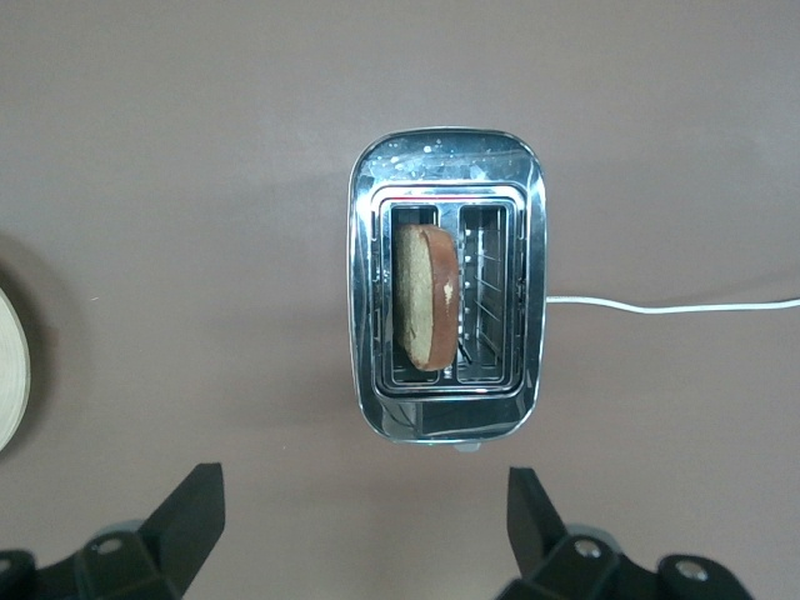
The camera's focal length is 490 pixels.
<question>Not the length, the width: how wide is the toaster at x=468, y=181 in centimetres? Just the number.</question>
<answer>15.2</answer>
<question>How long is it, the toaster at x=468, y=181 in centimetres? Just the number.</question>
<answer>24.8</answer>
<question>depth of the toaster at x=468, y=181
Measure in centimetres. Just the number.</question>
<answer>36.1</answer>
